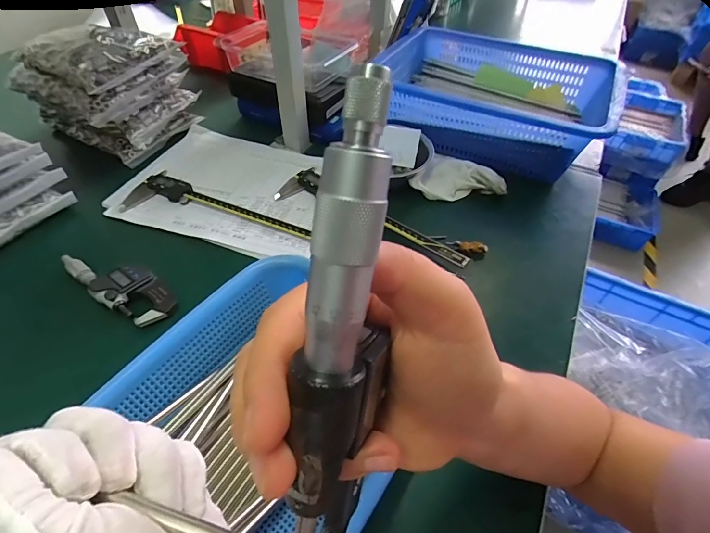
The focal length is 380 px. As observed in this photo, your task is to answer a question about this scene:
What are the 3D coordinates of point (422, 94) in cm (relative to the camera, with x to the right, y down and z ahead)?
(9.2, -23.4, 51.9)

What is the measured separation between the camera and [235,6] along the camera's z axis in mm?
795

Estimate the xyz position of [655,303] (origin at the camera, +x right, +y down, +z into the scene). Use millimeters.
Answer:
(543, 66, 692)

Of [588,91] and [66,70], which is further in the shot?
[588,91]

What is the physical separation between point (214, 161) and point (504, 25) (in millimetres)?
1866

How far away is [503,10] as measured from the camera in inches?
71.21

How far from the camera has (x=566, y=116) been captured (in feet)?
1.928

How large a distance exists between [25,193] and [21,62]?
229 mm

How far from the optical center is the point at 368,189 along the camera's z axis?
0.095m

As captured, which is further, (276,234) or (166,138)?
(166,138)

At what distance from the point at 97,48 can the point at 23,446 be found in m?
0.555

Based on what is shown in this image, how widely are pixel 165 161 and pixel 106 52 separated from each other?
0.150 metres

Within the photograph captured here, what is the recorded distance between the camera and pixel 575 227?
0.497m

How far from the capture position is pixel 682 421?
24.12 inches

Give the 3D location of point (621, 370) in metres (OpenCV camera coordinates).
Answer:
(0.449, 0.175, 0.644)

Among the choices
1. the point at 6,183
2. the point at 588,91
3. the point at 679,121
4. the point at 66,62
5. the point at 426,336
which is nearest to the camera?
the point at 426,336

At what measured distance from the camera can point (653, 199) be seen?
4.619ft

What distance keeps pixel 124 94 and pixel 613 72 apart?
678 millimetres

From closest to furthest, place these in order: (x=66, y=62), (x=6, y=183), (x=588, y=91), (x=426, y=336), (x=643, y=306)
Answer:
(x=426, y=336)
(x=6, y=183)
(x=66, y=62)
(x=588, y=91)
(x=643, y=306)

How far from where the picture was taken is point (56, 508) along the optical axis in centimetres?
12.6

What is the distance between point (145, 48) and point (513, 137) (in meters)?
0.520

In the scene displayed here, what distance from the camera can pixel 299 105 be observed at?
55.6 centimetres

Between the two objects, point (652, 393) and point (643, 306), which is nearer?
point (652, 393)
